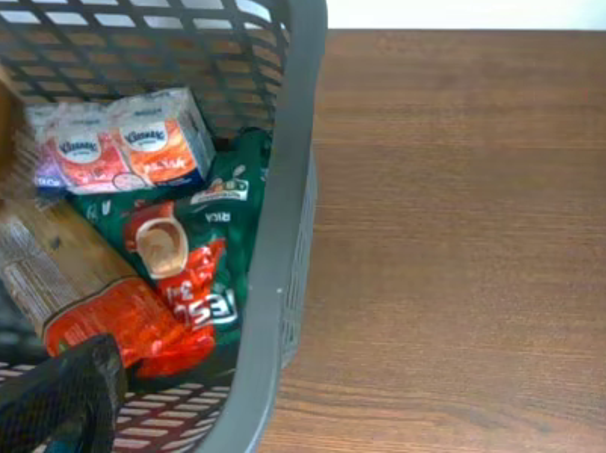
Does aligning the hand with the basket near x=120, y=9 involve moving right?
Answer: no
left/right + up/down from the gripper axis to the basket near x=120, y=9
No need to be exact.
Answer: left by 17 cm; up by 4 cm
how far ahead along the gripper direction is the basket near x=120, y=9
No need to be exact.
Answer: approximately 27 cm
